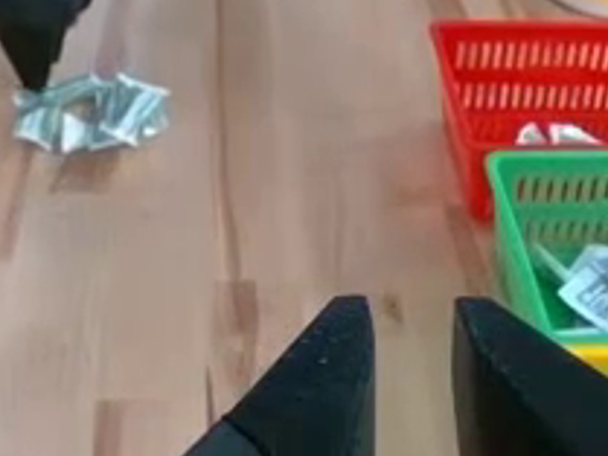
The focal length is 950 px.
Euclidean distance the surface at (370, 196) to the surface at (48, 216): 160 millimeters
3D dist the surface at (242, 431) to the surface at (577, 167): 383 millimeters
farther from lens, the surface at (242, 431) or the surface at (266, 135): The surface at (266, 135)
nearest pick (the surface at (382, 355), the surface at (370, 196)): The surface at (382, 355)
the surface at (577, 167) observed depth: 430 millimeters
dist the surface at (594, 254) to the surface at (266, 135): 188 millimeters
